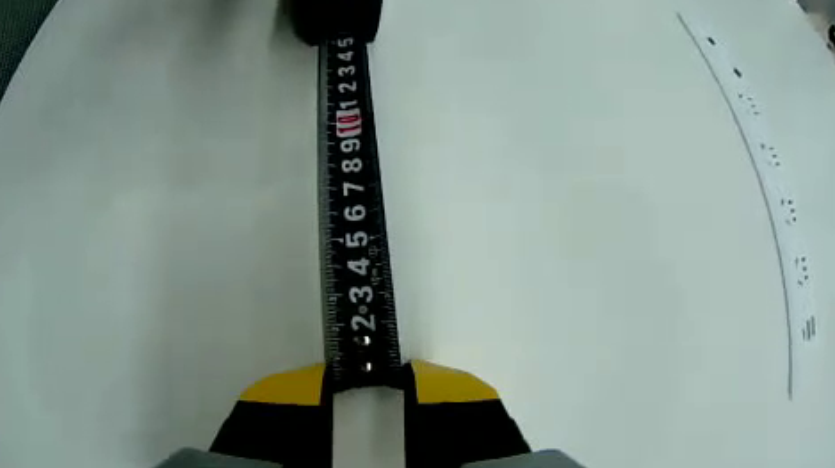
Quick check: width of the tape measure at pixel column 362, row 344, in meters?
0.023m.
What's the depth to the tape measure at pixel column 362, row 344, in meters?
0.112m.
